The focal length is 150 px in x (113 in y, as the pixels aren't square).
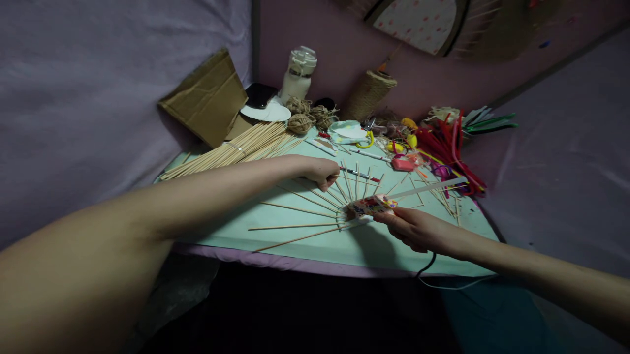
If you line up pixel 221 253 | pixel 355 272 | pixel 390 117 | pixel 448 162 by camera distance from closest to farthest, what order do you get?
pixel 221 253 → pixel 355 272 → pixel 448 162 → pixel 390 117

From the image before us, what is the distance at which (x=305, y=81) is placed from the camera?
0.441m

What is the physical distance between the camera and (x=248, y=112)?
0.403 metres

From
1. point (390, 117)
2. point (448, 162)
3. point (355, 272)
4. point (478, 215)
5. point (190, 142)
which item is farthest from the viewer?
point (390, 117)

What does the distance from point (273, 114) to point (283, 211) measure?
1.114 ft

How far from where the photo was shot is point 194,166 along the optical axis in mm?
266

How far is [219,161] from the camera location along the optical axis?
29.3 centimetres

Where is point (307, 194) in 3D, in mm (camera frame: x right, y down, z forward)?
(0, 51, 328)

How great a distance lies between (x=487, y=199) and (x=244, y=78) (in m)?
0.834

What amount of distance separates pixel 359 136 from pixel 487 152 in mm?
400

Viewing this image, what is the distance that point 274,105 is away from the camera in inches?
18.25

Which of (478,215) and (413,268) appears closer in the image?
(413,268)

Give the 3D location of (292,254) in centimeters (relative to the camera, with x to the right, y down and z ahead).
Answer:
(-2.5, 17.2, 25.9)

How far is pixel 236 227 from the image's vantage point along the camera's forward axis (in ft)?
0.846

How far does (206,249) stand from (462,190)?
0.682 meters

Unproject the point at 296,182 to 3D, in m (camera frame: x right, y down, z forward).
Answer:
(-0.024, 0.016, 0.334)

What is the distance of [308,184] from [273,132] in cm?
20.1

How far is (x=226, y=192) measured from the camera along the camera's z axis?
17.1 cm

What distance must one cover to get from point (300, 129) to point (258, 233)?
34.2 centimetres

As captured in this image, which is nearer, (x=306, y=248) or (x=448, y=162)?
(x=306, y=248)

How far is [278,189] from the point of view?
31.3 centimetres

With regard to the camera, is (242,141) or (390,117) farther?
(390,117)

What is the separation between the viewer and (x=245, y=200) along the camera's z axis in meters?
0.191
